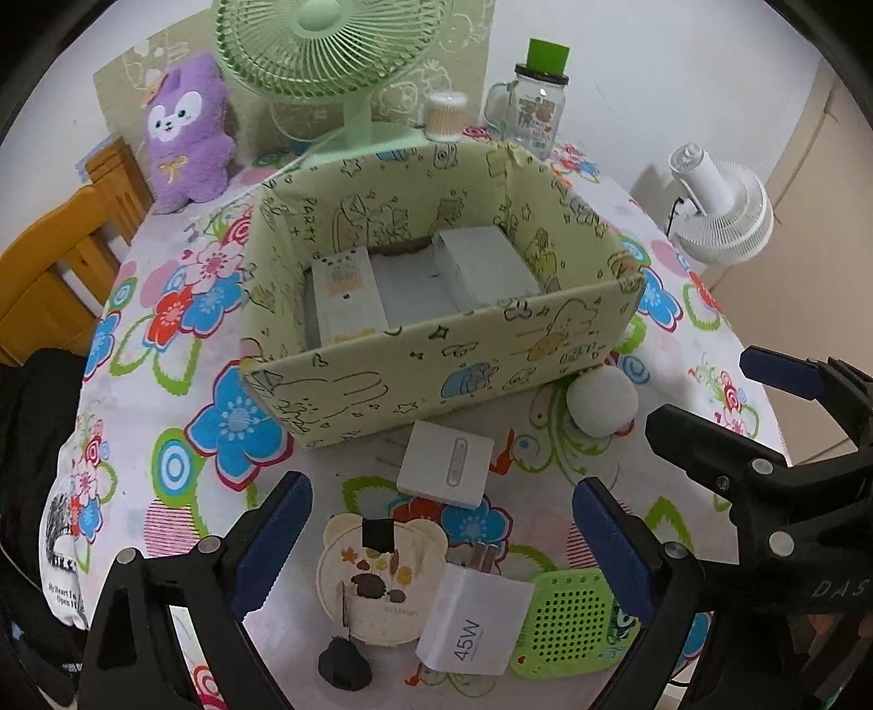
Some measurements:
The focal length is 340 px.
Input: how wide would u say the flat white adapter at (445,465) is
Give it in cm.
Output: 4.5 cm.
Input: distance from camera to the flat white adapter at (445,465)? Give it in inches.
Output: 6.8 in.
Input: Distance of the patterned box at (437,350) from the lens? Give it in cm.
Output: 13.0 cm.
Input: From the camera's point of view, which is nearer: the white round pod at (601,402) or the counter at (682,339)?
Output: The white round pod.
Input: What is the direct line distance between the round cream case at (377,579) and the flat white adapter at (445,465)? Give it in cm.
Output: 7.4 cm.
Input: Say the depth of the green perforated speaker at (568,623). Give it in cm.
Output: 14.8 cm.
